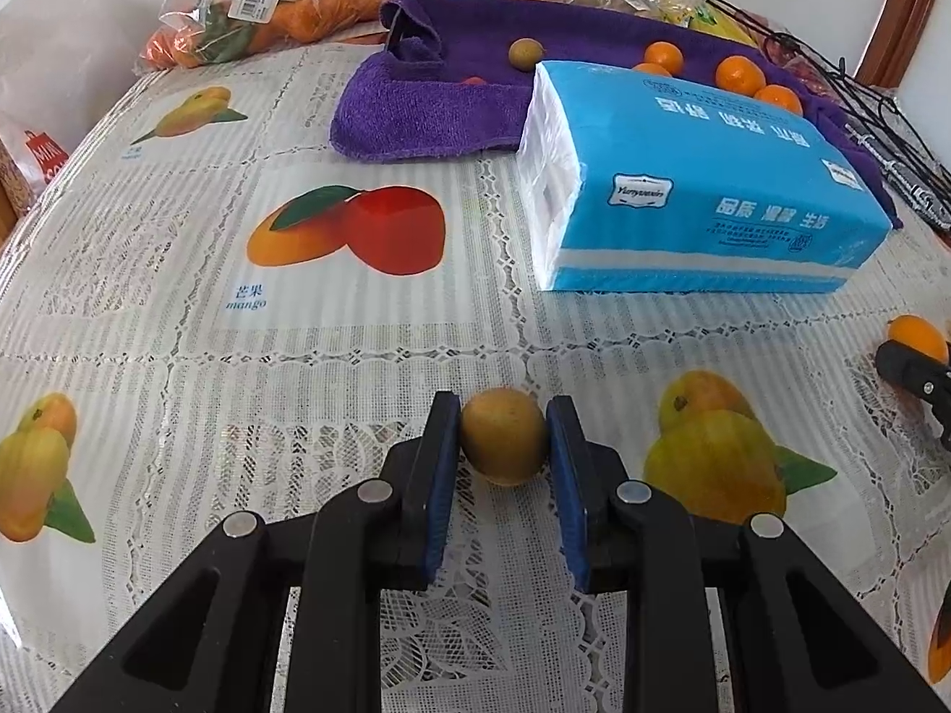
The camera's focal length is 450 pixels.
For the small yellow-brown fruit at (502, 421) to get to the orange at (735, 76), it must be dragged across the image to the right.
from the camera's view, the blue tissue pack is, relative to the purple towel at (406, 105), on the right.
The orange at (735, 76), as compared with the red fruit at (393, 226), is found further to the right in the image.
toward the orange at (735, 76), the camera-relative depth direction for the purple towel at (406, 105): farther
